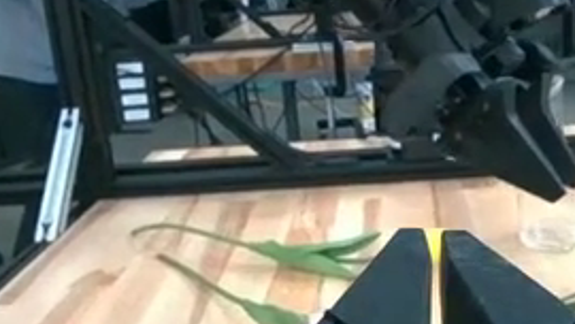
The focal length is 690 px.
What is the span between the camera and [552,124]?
1.439 feet

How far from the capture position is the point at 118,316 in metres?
0.546

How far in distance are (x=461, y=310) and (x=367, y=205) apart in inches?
24.30

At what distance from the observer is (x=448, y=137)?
39.8cm

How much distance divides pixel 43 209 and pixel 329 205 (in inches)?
11.22

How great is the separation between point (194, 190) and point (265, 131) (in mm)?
103

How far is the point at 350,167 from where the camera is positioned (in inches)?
30.39

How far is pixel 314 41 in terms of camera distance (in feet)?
5.994

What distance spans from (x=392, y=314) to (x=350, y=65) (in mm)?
1655

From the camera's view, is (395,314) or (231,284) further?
(231,284)

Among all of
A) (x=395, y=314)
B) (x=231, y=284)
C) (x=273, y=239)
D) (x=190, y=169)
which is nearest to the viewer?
(x=395, y=314)

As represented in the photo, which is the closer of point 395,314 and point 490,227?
point 395,314

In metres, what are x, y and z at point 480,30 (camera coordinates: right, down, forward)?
(0.118, -0.080, 0.413)

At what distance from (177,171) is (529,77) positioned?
0.477m

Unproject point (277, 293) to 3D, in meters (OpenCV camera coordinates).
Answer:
(-0.006, 0.102, 0.550)

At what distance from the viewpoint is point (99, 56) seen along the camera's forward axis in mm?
793

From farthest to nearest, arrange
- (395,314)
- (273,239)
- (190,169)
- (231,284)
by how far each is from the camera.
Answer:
(190,169)
(273,239)
(231,284)
(395,314)

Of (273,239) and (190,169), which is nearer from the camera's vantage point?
(273,239)

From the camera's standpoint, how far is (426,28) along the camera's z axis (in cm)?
41.0

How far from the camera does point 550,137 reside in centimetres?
43.6

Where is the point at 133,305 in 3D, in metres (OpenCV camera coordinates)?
(-0.117, 0.111, 0.562)

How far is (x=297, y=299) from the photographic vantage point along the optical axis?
534 mm

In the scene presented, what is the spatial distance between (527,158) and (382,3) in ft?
0.420
